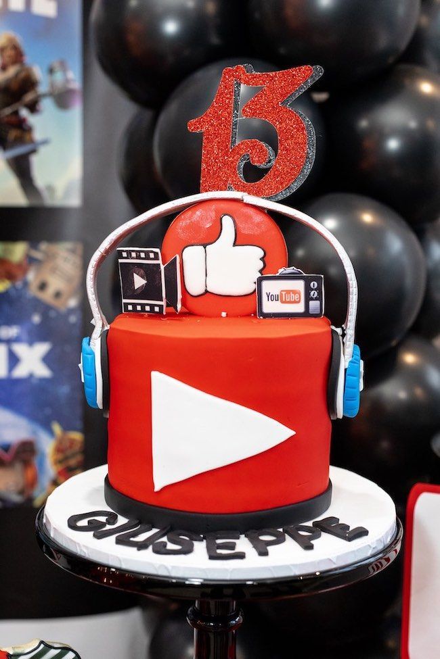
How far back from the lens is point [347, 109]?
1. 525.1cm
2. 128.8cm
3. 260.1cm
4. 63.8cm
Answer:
2. 128.8cm
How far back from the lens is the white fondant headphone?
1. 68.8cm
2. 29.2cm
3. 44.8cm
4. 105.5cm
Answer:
4. 105.5cm
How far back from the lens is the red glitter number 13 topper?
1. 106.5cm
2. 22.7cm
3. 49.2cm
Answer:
1. 106.5cm
